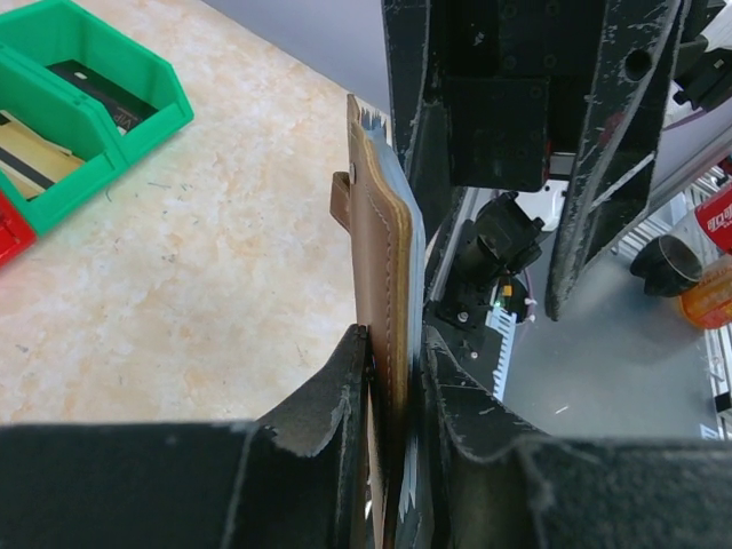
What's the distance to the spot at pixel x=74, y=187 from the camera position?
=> 49.3 cm.
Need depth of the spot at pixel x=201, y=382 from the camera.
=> 47.6 cm.
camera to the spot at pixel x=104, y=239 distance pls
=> 51.6 cm.
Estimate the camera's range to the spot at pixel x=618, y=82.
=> 14.5 cm.
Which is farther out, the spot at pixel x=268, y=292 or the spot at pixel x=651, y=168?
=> The spot at pixel x=268, y=292.
